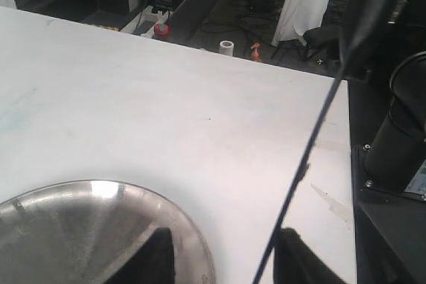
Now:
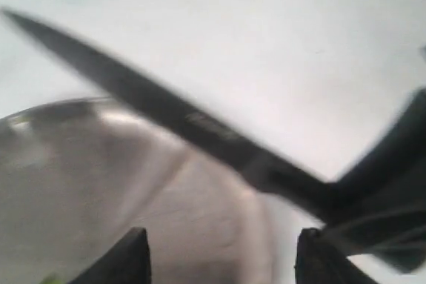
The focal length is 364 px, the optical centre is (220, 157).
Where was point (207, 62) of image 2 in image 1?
[137, 141]
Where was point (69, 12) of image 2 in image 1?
[24, 131]
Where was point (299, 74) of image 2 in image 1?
[208, 133]
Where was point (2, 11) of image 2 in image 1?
out of view
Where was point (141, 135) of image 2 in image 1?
[93, 201]
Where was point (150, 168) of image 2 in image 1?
[104, 223]
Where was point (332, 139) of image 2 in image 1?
[239, 172]
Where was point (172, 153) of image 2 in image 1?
[120, 208]
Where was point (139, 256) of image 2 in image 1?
on the gripper
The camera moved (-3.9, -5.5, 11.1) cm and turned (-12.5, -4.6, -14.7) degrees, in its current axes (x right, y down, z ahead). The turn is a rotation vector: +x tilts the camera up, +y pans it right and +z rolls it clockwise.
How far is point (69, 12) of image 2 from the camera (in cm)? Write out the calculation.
In image 1: (24, 131)
Lens distortion: small
With the camera's turn undone = (24, 131) rotated by (12.5, 4.6, 14.7) degrees = (74, 5)
Disparity in y = 5 − 12 = -7 px, too small to triangulate
Estimated depth ≈ 37.5 cm
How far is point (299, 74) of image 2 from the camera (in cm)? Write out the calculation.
In image 1: (208, 133)
Lens distortion: small
With the camera's turn undone = (208, 133) rotated by (12.5, 4.6, 14.7) degrees = (254, 53)
Disparity in x = 254 − 299 = -45 px
Pixels from centre = 254 − 220 = 34 px
Depth = (focal length × move right − pixels from centre × move ahead) / disparity = (364 × (-3.9) − 34 × 11.1) / (-45) = (-1419.6 − 377.4) / (-45) = -1797 / (-45) = 39.9 cm
